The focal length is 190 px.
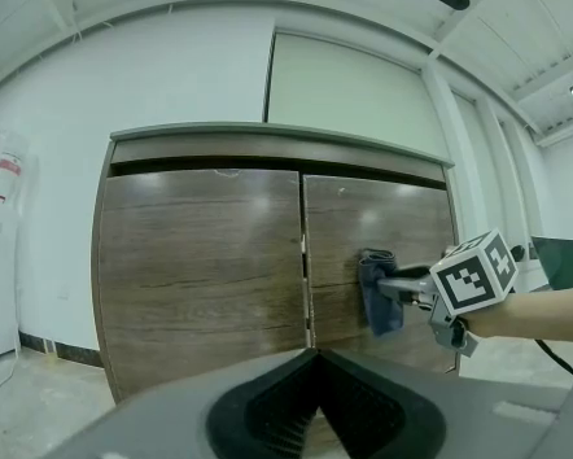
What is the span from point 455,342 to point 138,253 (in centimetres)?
50.0

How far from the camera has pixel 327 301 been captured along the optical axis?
0.305 metres

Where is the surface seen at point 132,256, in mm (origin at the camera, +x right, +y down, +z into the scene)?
(-252, 36, 281)

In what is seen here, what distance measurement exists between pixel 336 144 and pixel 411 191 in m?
0.190

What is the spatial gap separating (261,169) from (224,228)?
12.0 cm

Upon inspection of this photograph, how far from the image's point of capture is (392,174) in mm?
376

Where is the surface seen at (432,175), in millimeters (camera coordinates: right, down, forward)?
(341, -139, 388)

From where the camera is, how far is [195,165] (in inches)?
12.93

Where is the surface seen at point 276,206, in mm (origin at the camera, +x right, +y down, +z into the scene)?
(-16, -38, 329)

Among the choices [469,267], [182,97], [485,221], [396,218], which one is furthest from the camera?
[485,221]

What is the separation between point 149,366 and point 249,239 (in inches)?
10.78

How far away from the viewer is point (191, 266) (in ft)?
0.958

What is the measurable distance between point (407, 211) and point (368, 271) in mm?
171

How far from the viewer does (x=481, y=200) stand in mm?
1117

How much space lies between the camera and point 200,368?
259 mm

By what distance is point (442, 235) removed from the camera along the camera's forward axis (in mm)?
361

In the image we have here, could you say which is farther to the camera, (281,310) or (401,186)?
(401,186)

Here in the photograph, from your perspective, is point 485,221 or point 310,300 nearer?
point 310,300

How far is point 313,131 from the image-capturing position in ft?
1.157

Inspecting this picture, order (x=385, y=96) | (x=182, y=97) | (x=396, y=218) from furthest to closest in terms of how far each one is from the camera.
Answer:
(x=385, y=96), (x=182, y=97), (x=396, y=218)

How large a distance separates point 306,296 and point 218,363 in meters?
0.183

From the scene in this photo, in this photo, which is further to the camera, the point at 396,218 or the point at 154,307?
the point at 396,218

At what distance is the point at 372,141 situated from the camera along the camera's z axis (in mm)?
369
